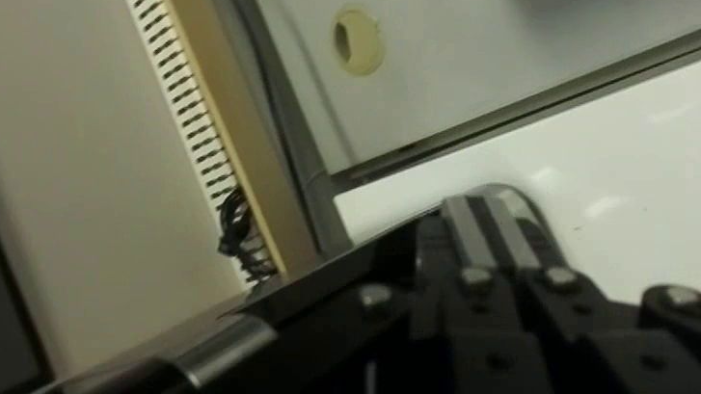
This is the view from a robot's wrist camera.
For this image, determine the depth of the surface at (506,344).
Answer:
0.103 meters
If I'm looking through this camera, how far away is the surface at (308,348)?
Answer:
0.107 meters
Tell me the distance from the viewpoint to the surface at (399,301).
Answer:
0.123 meters
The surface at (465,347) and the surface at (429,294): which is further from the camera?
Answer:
the surface at (429,294)
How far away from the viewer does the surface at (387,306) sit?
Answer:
0.119 meters
